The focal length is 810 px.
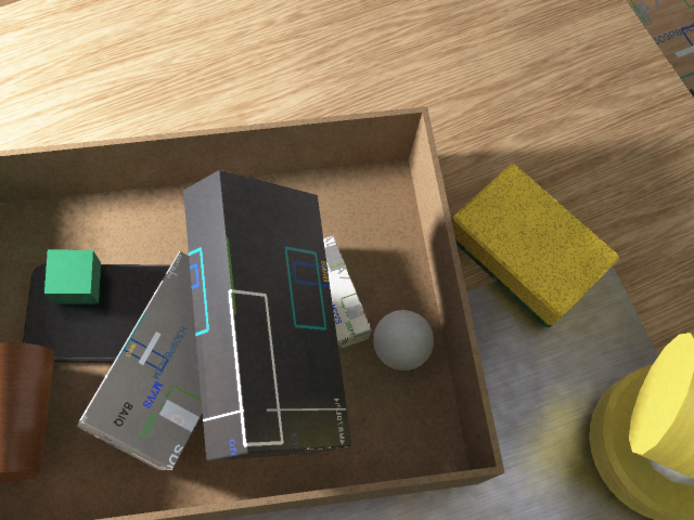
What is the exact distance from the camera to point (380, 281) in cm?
61.4

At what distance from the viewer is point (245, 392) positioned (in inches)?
17.50

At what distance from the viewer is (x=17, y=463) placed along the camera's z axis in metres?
0.496

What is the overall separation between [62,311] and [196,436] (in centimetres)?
13.5

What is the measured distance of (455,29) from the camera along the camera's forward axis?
0.706 metres

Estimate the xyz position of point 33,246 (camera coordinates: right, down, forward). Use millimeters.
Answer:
(-240, -10, 604)

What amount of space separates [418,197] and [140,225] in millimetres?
217

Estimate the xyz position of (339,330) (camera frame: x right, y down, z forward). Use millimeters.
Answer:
(-5, 50, 571)

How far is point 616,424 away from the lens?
555mm

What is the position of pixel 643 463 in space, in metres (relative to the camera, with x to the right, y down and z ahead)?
(0.196, 0.135, 0.547)

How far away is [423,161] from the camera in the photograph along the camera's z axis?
23.65 inches

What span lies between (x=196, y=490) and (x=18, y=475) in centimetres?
11.7

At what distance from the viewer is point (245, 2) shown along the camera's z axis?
27.65 inches

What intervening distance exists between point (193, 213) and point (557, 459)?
0.309 metres

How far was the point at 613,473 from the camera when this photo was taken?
0.552m

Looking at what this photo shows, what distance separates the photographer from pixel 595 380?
1.972 ft

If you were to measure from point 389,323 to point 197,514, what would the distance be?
18.2 cm

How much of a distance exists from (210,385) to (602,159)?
38.6 cm
